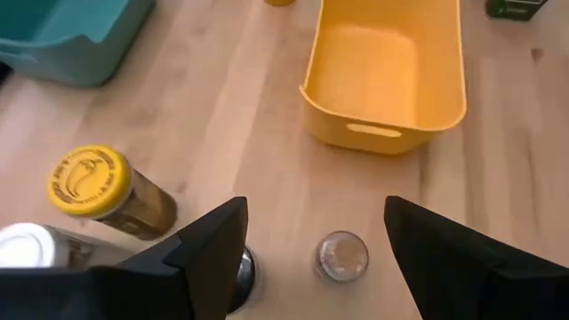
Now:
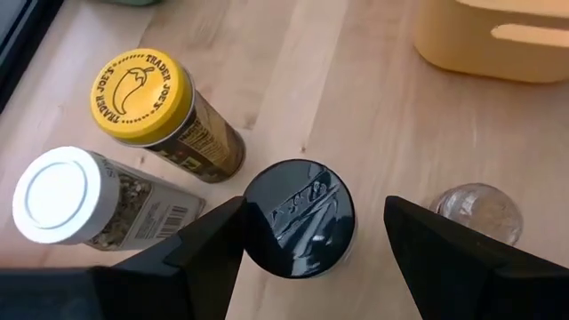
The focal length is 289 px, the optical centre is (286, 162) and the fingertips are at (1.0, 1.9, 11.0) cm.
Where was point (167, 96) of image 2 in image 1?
[111, 181]
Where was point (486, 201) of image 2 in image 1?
[343, 244]
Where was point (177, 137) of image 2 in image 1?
[119, 210]
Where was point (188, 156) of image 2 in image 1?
[127, 221]
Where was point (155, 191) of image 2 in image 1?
[96, 252]
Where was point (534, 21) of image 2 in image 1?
[366, 123]
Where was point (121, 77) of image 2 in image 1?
[73, 167]
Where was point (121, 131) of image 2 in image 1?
[73, 209]
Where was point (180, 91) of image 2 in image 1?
[122, 176]
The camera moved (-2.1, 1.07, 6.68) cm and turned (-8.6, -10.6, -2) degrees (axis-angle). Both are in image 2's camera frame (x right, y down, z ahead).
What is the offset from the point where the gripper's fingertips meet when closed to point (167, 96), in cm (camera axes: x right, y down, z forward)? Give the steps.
Match in image 1: (111, 181)
Lens distortion: small
Corrected for the turn = (111, 181) rotated by (8.6, 10.6, 2) degrees = (177, 133)
Disparity in y = 133 - 96 = 37 px
Pixels from centre = 133 - 162 = -29 px
Depth = (focal length * move down - pixels from centre * move ahead) / disparity = (289 * 1.07 - (-29) * 6.68) / 37 = (309.23 - (-193.72)) / 37 = 502.95 / 37 = 13.6 cm
Right of the camera = (x - centre x) * depth / focal length = (167 - 286) * 13.6 / 289 = -5.6 cm
Down from the camera = (y - centre y) * depth / focal length = (96 - 162) * 13.6 / 289 = -3.1 cm
Offset = (right, down, depth) - fingertips = (-5.6, -3.1, 13.6) - (1.0, 1.9, 11.0) = (-6.6, -5.0, 2.6) cm
Between the fingers? no
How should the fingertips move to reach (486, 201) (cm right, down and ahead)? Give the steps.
Match in image 1: (343, 244)
Lens distortion: small
Corrected for the turn = (343, 244) rotated by (8.6, 10.6, 2) degrees = (396, 205)
Disparity in x = 396 - 486 = -90 px
Pixels from centre = 396 - 286 = 110 px
Depth = (focal length * move right - pixels from centre * move ahead) / disparity = (289 * (-2.1) - 110 * 6.68) / (-90) = (-606.9 - 734.8) / (-90) = -1341.7 / (-90) = 14.9 cm
Right of the camera = (x - centre x) * depth / focal length = (486 - 286) * 14.9 / 289 = 10.3 cm
Down from the camera = (y - centre y) * depth / focal length = (201 - 162) * 14.9 / 289 = 2.0 cm
Offset = (right, down, depth) - fingertips = (10.3, 2.0, 14.9) - (1.0, 1.9, 11.0) = (9.3, 0.1, 3.9) cm
Between the fingers? no
